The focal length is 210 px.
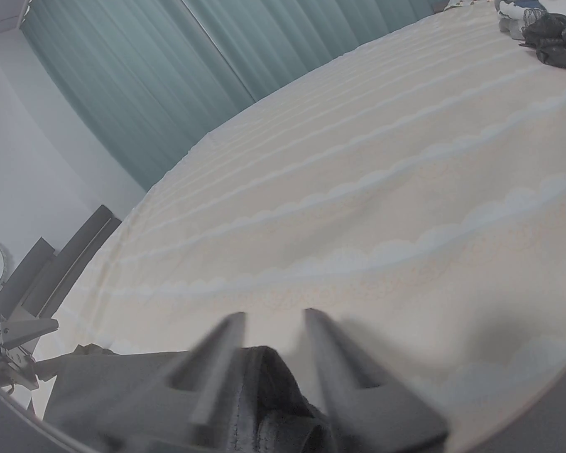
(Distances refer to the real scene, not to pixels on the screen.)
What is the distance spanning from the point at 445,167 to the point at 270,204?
166 millimetres

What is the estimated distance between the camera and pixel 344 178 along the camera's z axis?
0.628 feet

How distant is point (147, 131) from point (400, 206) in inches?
81.94

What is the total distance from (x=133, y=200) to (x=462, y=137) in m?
2.510

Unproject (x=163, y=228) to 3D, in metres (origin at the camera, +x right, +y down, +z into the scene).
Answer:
(-0.228, 0.008, 0.377)

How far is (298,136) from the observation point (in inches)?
12.87

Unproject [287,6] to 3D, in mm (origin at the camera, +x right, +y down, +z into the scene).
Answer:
(47, -1276, 874)

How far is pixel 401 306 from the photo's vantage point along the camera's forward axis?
0.098 metres

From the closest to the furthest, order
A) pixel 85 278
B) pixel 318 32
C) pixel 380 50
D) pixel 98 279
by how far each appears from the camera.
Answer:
pixel 98 279 < pixel 85 278 < pixel 380 50 < pixel 318 32

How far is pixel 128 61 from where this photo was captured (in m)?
1.123

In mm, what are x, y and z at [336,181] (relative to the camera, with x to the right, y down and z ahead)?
(50, -41, 194)

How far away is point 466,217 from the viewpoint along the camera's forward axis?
0.103 metres

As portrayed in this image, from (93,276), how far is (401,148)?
2.232 ft

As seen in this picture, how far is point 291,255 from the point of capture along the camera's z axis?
6.41 inches

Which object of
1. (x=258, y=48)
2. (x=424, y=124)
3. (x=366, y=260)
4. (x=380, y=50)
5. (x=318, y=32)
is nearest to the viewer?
(x=366, y=260)

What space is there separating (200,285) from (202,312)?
0.033 m

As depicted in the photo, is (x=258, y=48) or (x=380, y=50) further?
(x=258, y=48)

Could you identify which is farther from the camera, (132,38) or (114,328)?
(132,38)

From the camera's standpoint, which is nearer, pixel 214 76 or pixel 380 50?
pixel 380 50

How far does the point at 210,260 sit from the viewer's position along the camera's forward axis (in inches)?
8.54

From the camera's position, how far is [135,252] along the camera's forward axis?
0.375 metres

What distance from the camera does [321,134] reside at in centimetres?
28.7

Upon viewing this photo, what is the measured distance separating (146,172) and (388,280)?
2388 millimetres
